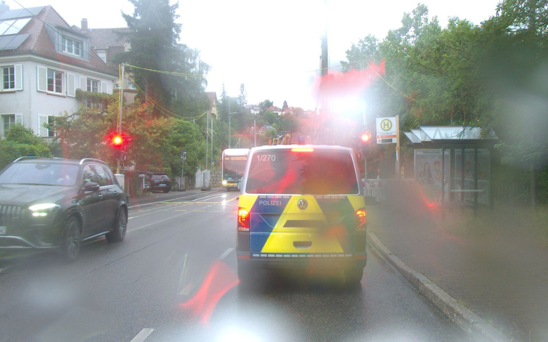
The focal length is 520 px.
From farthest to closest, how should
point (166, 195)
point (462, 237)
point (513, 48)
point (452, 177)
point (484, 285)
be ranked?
point (166, 195) > point (452, 177) > point (513, 48) > point (462, 237) > point (484, 285)

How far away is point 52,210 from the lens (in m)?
9.10

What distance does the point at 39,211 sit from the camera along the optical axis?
896 cm

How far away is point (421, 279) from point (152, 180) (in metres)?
30.9

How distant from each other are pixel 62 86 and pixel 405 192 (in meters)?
25.6

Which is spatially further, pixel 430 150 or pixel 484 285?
pixel 430 150

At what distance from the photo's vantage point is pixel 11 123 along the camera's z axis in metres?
34.8

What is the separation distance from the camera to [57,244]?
8.92 meters

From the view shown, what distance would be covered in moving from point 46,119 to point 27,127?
1.46 m

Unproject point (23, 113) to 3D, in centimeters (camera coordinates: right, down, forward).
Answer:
(-1611, -349, 3428)

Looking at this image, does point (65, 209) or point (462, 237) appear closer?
point (65, 209)

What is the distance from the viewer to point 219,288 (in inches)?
276

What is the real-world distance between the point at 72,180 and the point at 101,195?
0.63 metres

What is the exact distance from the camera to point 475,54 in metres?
12.7

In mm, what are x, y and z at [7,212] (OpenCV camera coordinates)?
(-4384, 653, 8772)

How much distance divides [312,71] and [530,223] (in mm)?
12747

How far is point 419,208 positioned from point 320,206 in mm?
14777

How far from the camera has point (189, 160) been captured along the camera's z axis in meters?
43.8

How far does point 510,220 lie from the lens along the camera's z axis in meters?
12.2

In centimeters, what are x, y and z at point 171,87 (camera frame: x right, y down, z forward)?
(-888, -689, 4569)

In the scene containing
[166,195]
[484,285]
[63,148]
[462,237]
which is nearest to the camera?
[484,285]

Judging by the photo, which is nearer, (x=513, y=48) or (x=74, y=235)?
(x=74, y=235)

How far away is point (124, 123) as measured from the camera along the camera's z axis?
92.0 feet
